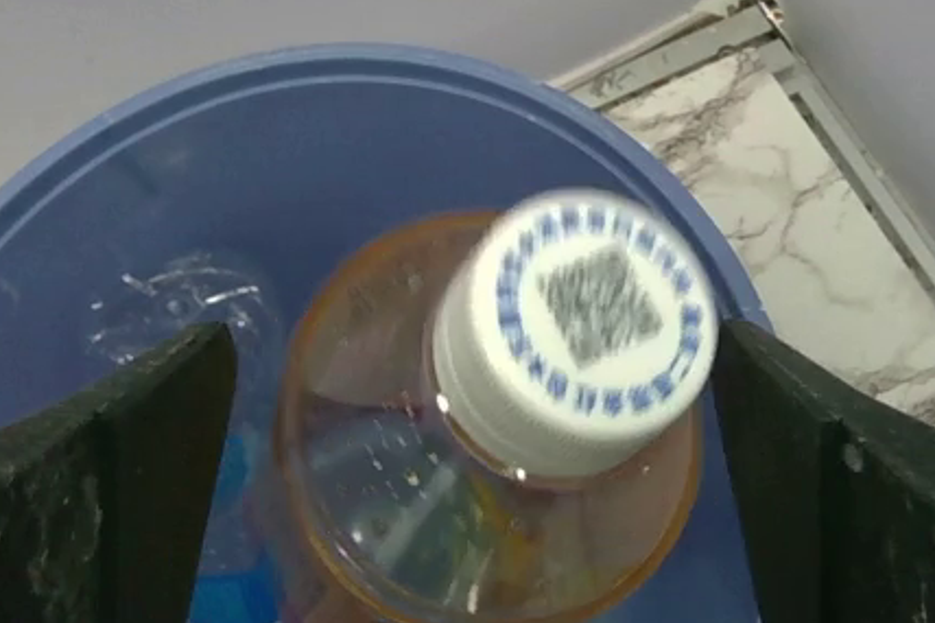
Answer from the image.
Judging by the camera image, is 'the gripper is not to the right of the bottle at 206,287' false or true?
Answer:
false
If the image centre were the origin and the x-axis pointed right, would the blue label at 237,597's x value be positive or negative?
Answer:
negative
